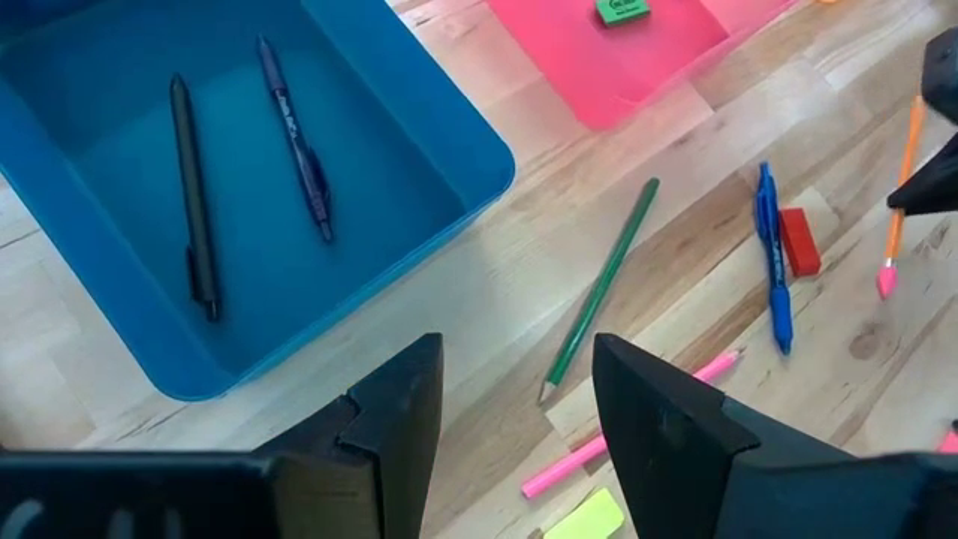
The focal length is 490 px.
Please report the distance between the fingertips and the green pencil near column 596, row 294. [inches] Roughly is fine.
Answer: Around 8 in, I'd say.
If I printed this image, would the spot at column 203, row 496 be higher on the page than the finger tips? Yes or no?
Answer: No.
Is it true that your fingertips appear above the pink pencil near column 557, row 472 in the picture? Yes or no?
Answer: Yes.
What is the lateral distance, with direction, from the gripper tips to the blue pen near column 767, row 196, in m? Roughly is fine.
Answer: 0.20 m right, approximately.
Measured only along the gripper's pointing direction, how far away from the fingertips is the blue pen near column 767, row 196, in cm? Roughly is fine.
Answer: About 25 cm.
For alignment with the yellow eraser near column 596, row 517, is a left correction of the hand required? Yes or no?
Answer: No.
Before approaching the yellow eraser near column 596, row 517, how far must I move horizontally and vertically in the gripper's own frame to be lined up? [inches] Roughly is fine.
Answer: Move 2 in right and 7 in down.
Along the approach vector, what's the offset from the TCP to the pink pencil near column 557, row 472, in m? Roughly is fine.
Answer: About 0.12 m along the axis.
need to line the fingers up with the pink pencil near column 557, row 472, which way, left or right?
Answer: right
